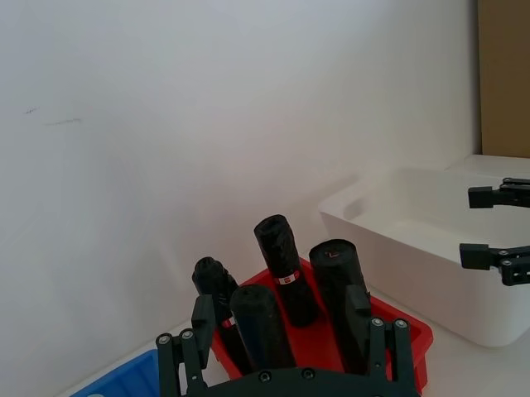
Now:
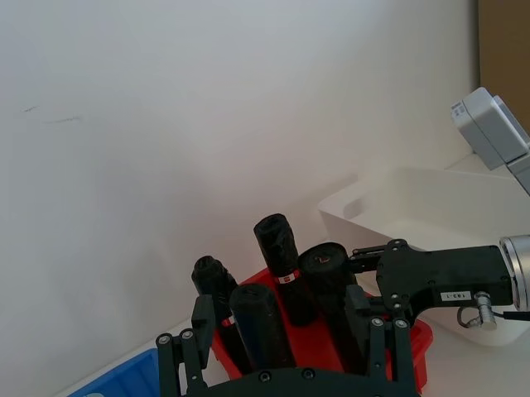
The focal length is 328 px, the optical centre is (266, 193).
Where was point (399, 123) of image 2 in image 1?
[399, 124]
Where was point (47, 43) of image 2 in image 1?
[48, 45]
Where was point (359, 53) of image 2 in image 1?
[359, 54]
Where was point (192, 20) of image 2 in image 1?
[192, 22]
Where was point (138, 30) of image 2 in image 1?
[139, 32]
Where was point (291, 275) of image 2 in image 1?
[292, 276]
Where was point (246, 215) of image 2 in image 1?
[246, 216]
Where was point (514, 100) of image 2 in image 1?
[514, 101]
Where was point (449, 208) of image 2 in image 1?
[449, 208]
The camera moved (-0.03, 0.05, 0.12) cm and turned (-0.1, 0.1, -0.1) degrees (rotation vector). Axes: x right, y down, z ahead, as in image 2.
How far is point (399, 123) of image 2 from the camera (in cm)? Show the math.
Same point in image 1: (399, 124)
Lens distortion: small
Corrected for the turn = (399, 124) rotated by (0.1, -0.1, 0.1) degrees = (399, 124)
Parallax in y = 124 - 123 = 1 px, too small to triangulate
Depth by eye ≈ 68.8 cm
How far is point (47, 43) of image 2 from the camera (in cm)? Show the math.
Same point in image 1: (48, 45)
Lens distortion: small
Corrected for the turn = (48, 45) rotated by (0.1, -0.1, 0.1) degrees = (47, 44)
Parallax in y = 44 - 43 = 1 px, too small to triangulate
Depth by eye ≈ 38.8 cm
